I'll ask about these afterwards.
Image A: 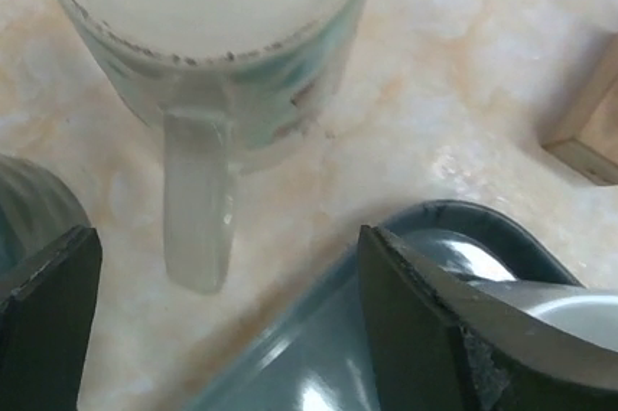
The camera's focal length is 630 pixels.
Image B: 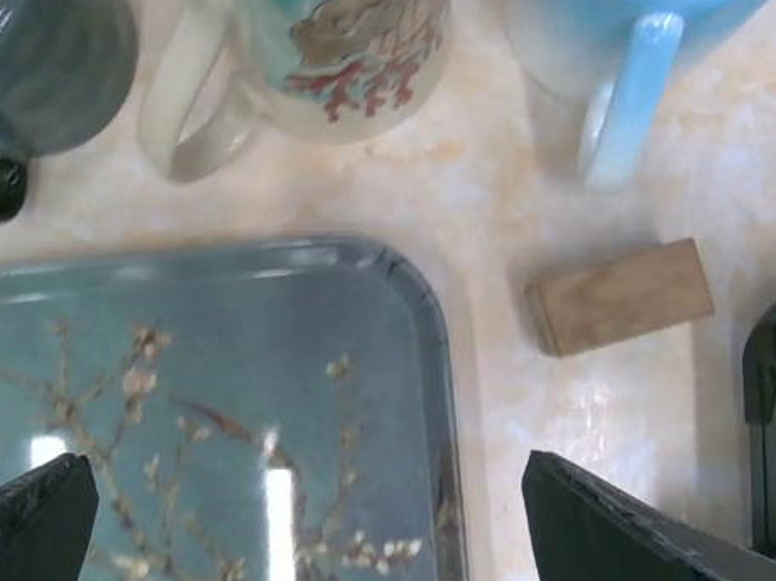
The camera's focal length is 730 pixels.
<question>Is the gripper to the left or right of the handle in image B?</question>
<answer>Left</answer>
